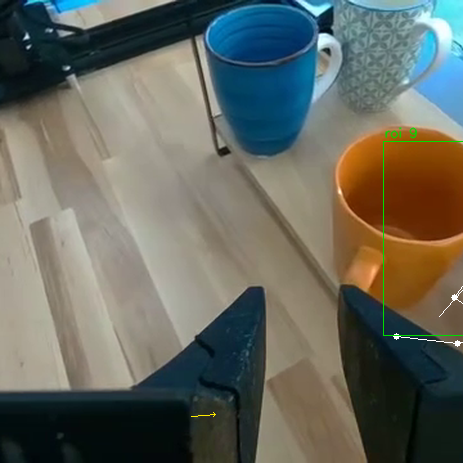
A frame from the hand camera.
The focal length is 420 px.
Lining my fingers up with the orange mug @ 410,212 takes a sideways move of 94mm to the right.
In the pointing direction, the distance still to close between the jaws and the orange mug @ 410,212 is 188mm.
